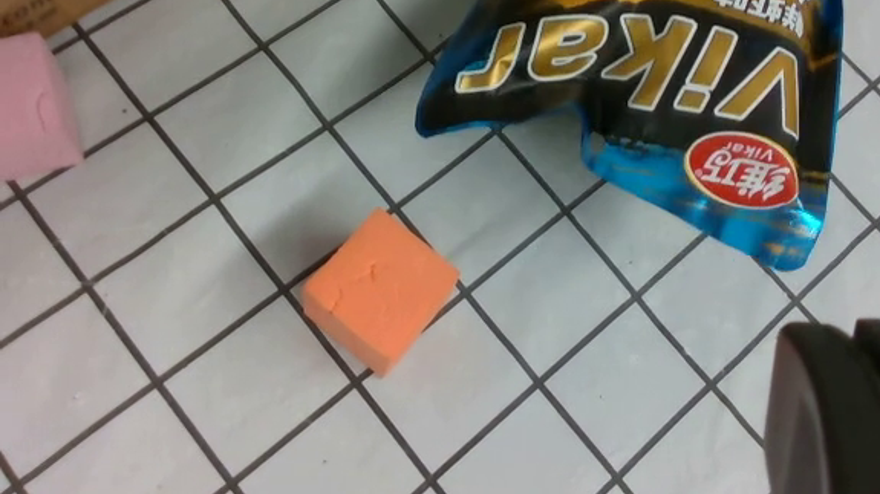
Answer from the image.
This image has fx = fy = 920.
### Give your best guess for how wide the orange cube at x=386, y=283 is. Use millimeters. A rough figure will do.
35

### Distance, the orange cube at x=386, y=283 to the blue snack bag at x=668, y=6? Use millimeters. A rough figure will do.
133

